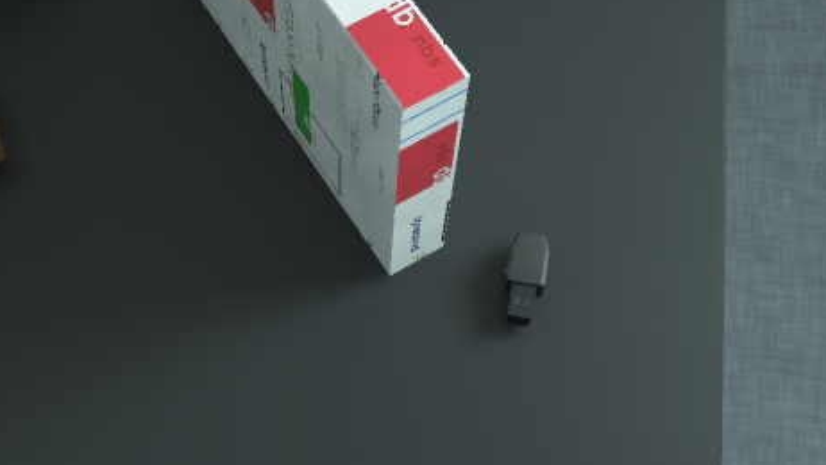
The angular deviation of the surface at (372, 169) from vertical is 0 deg.
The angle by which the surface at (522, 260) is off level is 0 deg.
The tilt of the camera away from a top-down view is 27 deg.
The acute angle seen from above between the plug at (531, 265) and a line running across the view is 80 deg.
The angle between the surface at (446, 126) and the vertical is 0 deg.
